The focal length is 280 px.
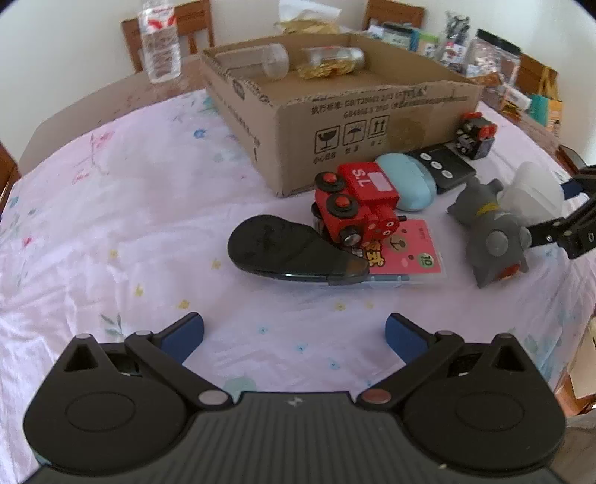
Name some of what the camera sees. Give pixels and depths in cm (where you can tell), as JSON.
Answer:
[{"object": "black oval case", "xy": [287, 250], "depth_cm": 15.5}, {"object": "clear water bottle", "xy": [160, 41]}, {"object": "red wooden toy train", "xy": [354, 203], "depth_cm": 14.9}, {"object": "pink card", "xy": [408, 250], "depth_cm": 16.6}]

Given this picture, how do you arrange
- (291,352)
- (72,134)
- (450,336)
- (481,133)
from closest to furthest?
(450,336) < (291,352) < (481,133) < (72,134)

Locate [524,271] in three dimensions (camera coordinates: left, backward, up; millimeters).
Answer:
(-170, -153, -15)

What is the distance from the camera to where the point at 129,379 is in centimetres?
5.8

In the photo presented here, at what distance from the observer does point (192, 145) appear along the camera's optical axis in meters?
0.249

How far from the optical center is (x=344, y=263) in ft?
0.468

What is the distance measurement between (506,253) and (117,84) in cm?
69.6

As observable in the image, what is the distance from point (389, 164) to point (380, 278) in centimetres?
9.6

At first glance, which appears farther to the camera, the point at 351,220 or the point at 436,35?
the point at 436,35

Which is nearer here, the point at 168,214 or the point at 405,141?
the point at 168,214

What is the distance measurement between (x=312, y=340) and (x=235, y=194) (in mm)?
122

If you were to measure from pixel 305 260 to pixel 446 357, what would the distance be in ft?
0.296

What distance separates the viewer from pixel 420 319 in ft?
0.488

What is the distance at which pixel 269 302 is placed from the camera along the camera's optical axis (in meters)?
0.156

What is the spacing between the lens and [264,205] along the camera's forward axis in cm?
19.8

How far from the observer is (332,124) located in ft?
0.552

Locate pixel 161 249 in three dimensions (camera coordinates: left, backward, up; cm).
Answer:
(9.0, -17.3, 0.1)

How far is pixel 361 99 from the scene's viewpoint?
162 mm
